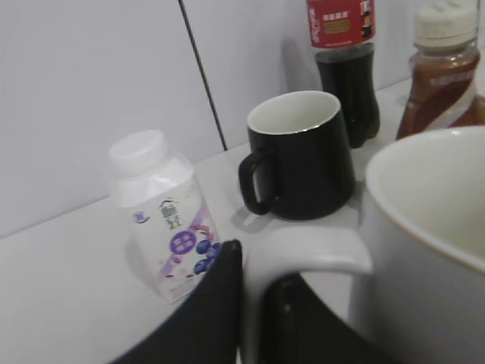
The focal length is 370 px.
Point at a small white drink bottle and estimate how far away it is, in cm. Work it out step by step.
Position in the image: (164, 211)
Endpoints: (131, 230), (201, 194)
Span in pixels = √((201 − 131)² + (230 − 194)²) = 79 px
Real span ≈ 5.2 cm
Distance = focal length × real span ÷ span in pixels = 370 × 5.2 ÷ 79 = 24.4 cm
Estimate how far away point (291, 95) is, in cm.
34.6
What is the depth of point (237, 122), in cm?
45.9
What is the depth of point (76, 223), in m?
0.41
